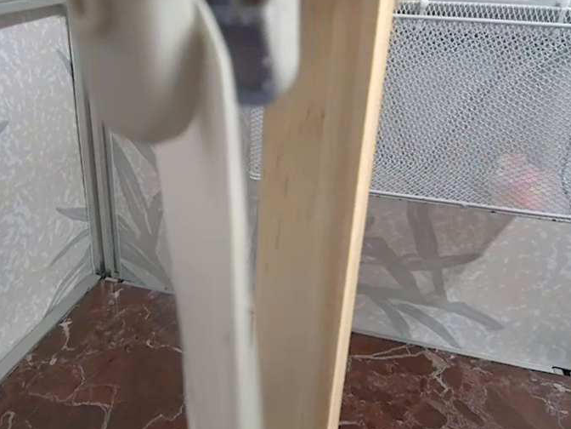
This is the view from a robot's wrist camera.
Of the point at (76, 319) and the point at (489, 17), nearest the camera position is the point at (489, 17).
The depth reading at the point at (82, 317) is 735 millimetres.
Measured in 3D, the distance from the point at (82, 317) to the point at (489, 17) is 590 millimetres.
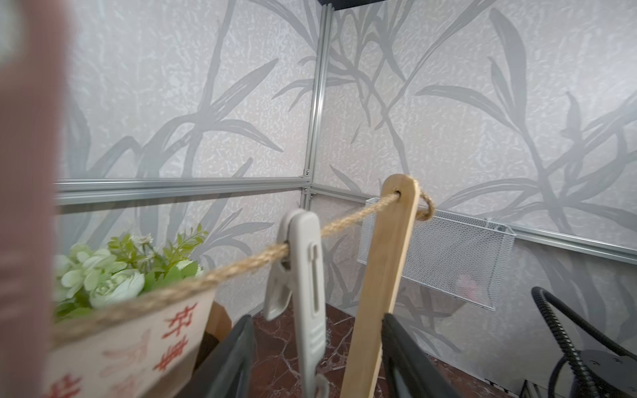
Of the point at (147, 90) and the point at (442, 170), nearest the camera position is the point at (147, 90).
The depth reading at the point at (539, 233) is 539 millimetres.
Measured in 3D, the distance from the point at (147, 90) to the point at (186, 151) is 117 millimetres.
